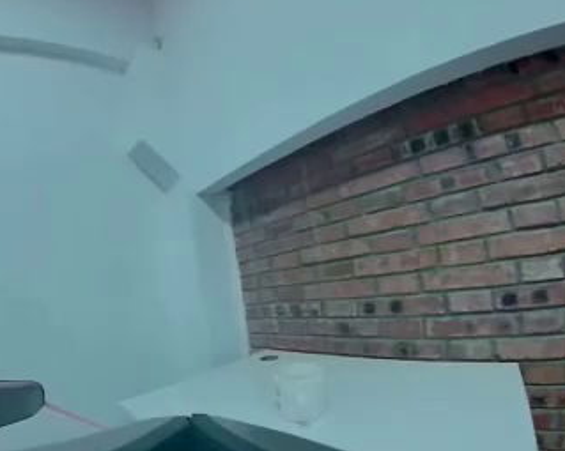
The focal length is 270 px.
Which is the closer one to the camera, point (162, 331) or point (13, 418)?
point (13, 418)

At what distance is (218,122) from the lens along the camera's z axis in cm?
96.8

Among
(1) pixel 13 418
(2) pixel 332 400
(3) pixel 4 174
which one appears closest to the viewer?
(1) pixel 13 418

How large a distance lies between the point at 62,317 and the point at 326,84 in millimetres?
1035

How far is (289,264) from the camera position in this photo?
3.108 ft

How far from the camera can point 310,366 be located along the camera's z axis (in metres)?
0.490

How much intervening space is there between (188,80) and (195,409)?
1.216m

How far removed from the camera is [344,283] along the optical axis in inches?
32.59

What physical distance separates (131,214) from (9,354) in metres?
0.660

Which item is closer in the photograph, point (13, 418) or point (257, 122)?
point (13, 418)

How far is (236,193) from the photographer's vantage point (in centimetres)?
112.0

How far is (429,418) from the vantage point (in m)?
0.391

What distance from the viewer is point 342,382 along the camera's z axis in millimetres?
593

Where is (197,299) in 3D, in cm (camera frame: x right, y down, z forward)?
(-30.2, 26.7, 91.3)

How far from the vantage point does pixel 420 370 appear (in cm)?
60.7

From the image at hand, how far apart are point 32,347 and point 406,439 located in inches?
37.74

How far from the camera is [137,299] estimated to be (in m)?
0.828

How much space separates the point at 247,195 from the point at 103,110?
2.296 ft

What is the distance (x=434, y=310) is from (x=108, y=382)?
100.8 centimetres

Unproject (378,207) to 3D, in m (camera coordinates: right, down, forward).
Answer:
(0.269, -0.054, 0.797)

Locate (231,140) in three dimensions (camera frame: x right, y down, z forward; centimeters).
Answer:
(-16.5, -29.7, 93.2)

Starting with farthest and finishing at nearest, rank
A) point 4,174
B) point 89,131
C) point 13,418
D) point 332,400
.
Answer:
point 89,131, point 4,174, point 332,400, point 13,418
